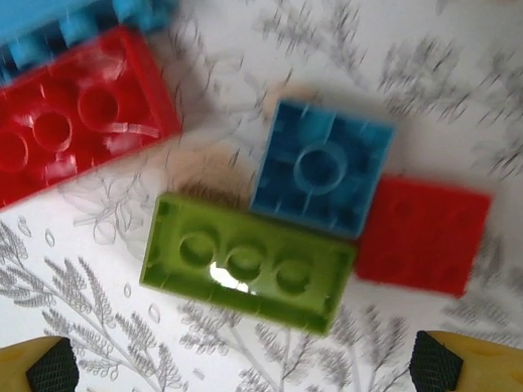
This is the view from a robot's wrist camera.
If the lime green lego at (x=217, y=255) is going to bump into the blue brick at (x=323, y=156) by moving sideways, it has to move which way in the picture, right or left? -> Right
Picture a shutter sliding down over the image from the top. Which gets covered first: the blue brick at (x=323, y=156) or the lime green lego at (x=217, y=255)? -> The blue brick
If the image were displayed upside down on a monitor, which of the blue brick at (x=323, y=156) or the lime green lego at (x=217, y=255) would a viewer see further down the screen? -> The blue brick
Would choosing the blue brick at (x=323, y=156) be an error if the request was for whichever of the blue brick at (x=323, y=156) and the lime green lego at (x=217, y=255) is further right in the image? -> No
